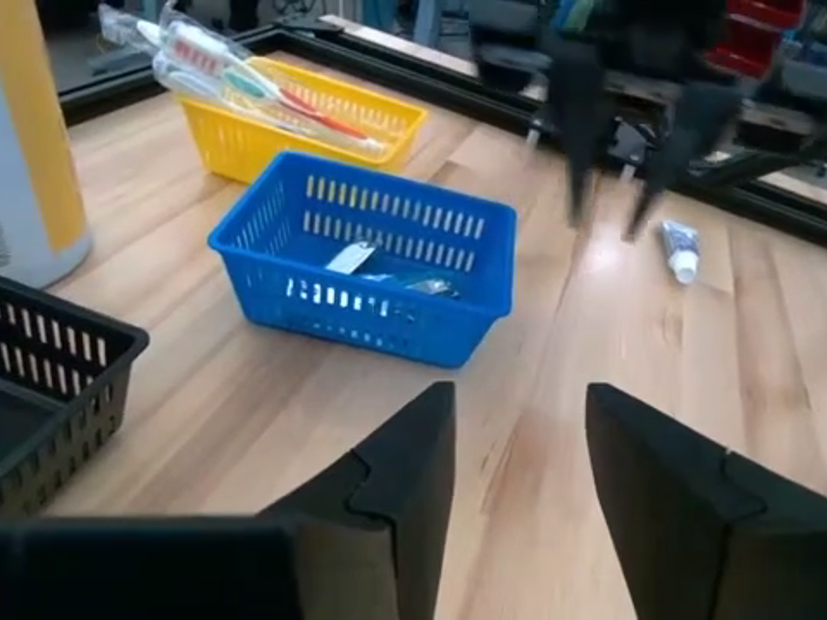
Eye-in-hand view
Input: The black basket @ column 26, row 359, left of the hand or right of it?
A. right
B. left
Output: B.
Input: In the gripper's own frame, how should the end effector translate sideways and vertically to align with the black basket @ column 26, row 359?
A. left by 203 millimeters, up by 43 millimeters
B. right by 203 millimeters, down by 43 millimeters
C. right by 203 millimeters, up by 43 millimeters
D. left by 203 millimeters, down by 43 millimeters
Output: D.
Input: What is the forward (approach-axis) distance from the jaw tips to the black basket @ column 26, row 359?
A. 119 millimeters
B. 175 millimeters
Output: A.
